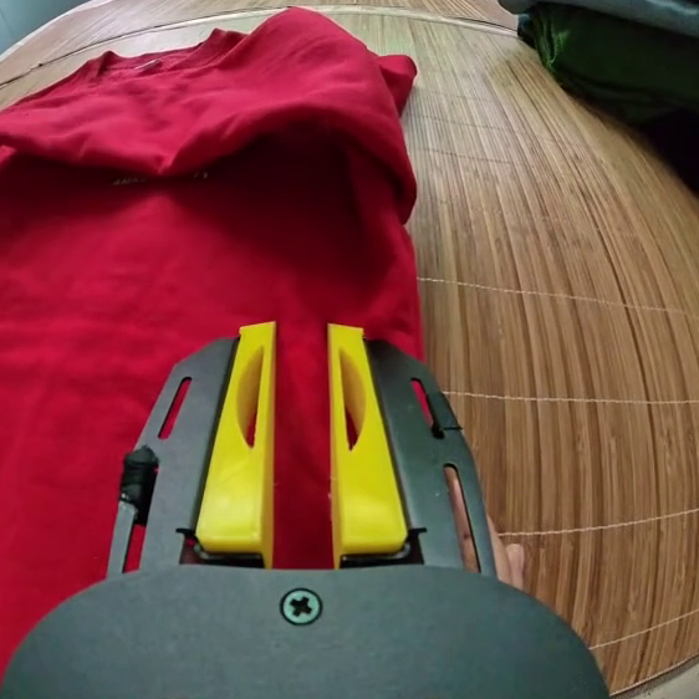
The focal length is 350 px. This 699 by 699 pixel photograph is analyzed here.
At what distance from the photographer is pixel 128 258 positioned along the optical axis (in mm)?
172

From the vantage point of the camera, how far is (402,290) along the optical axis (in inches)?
6.48

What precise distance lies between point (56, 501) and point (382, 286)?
0.191 meters

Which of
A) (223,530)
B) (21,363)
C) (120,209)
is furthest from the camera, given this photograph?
(120,209)

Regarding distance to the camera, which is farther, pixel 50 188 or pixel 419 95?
pixel 419 95

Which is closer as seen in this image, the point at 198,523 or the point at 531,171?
the point at 198,523

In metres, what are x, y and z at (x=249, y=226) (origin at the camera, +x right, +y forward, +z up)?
(-0.057, 0.186, 0.071)

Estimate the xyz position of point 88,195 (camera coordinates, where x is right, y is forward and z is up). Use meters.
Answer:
(-0.189, 0.194, 0.114)

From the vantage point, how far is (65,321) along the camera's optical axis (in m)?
0.154

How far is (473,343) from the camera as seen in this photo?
0.574ft

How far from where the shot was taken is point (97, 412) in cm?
13.7

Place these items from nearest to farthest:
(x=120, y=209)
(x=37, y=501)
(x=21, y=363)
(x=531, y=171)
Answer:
1. (x=37, y=501)
2. (x=21, y=363)
3. (x=120, y=209)
4. (x=531, y=171)

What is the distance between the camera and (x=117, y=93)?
244 mm

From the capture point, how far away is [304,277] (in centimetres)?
17.5

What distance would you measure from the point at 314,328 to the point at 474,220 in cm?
13.2

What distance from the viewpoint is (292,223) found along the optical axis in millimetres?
188

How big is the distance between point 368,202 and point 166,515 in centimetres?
16.4

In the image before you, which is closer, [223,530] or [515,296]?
[223,530]

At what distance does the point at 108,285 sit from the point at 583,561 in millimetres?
290

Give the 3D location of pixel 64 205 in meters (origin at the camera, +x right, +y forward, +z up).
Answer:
(-0.212, 0.191, 0.109)

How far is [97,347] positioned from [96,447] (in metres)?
0.053

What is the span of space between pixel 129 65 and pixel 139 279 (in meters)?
0.372

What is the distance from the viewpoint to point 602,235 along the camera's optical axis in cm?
21.1
